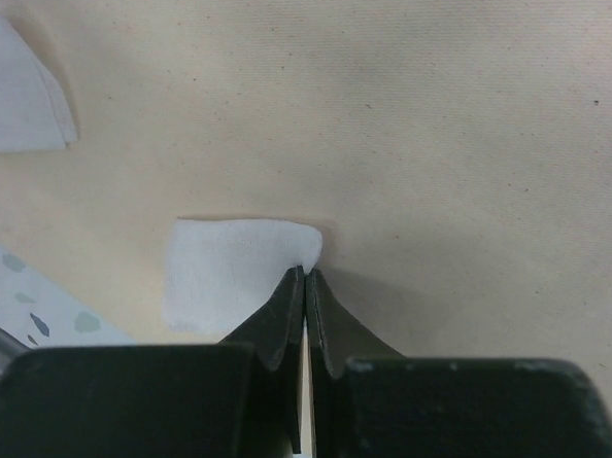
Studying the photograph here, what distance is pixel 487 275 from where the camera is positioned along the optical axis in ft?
0.42

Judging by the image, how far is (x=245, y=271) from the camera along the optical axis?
0.15m

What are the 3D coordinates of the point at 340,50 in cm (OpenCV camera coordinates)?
(1.0, -5.1, 11.5)

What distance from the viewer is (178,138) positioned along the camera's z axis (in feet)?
0.47

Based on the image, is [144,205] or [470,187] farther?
[144,205]

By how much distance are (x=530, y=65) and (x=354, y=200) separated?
61mm

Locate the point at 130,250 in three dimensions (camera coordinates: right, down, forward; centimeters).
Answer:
(-7.6, 0.9, 17.5)

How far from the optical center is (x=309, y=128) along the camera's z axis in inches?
5.02

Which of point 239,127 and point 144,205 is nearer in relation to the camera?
point 239,127

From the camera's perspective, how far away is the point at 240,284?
157mm

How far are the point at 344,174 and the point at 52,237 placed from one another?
0.477ft

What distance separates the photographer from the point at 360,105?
120 mm

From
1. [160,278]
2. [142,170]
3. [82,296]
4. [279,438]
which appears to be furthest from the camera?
[82,296]

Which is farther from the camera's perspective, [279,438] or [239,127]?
[239,127]

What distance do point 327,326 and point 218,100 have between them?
0.09 metres

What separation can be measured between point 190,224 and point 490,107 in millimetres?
111

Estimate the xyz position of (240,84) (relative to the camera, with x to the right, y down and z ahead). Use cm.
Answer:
(-2.1, -4.6, 12.9)

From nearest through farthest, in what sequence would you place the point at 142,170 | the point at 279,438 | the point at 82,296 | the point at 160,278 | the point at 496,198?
the point at 279,438
the point at 496,198
the point at 142,170
the point at 160,278
the point at 82,296

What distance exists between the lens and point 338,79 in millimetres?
119

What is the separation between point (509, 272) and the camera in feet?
0.41

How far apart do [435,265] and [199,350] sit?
0.11m

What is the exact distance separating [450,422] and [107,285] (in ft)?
0.63

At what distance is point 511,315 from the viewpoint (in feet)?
0.43
